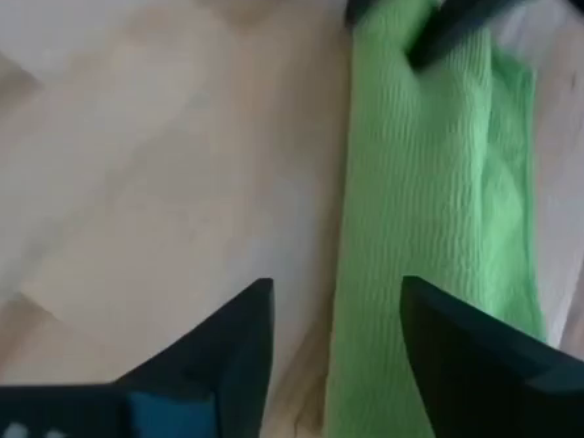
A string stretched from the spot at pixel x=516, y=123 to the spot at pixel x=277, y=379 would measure sixteen centimetres.
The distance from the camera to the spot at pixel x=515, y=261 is eighteen centimetres.
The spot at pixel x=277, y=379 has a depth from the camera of fourteen centimetres.
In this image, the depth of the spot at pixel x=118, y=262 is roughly fourteen centimetres.
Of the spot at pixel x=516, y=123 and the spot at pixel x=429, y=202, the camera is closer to the spot at pixel x=429, y=202.
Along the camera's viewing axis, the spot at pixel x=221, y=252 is fifteen centimetres out.
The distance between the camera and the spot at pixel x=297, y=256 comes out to sixteen centimetres.
